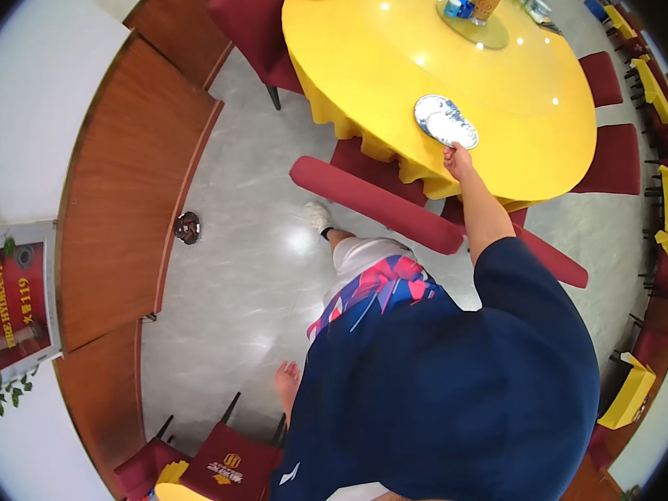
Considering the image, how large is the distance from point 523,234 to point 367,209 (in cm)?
39.3

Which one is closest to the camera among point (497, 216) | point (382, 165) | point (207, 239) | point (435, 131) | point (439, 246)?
point (497, 216)

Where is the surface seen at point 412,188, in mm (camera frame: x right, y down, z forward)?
(315, -251, 977)

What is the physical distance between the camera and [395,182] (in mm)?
967

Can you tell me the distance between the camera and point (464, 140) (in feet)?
2.042

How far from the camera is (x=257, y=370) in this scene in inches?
61.91

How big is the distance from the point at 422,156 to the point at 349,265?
384mm

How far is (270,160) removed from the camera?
1.478m

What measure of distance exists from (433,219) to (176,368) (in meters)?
2.039

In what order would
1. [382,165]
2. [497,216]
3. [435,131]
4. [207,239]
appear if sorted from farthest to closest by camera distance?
[207,239] → [382,165] → [435,131] → [497,216]

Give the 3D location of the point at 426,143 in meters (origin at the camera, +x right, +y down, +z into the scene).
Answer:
(0.278, -0.319, 0.681)

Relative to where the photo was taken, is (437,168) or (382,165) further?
(382,165)

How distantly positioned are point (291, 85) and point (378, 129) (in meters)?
0.640

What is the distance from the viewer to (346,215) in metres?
1.331

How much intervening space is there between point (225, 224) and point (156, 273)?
617 mm

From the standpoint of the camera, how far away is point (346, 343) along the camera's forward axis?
358 mm

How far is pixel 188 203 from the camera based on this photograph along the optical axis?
1.456m

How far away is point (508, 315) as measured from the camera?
0.181 meters

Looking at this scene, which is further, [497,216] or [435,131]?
[435,131]

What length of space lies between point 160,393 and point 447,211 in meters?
2.503

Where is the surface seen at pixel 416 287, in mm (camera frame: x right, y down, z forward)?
(143, 63, 425)

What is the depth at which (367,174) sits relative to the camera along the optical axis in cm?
96.5
